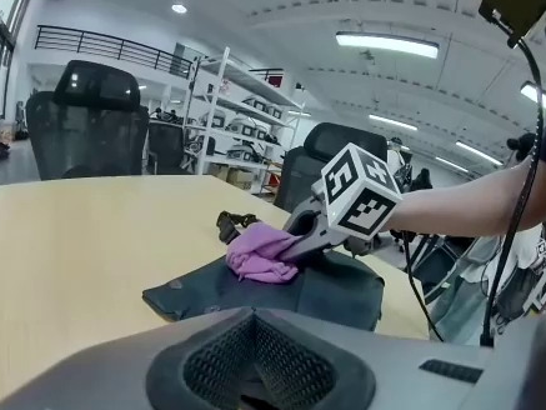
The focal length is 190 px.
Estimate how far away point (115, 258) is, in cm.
27.8
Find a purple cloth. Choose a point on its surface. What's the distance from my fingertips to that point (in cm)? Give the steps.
Where the fingertips would meet: at (265, 304), depth: about 11.0 cm
Purple cloth: at (253, 251), depth: about 29.4 cm
Ahead = object depth - fingertip depth = 29.4 - 11.0 = 18.4 cm
Right of the fingertips: about -0.7 cm
Down from the fingertips: about 0.0 cm
Straight-line distance = sqrt(ahead^2 + right^2 + down^2) = sqrt(18.4^2 + (-0.7)^2 + 0.0^2) = 18.4 cm
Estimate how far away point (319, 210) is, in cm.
27.2
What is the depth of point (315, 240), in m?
0.256
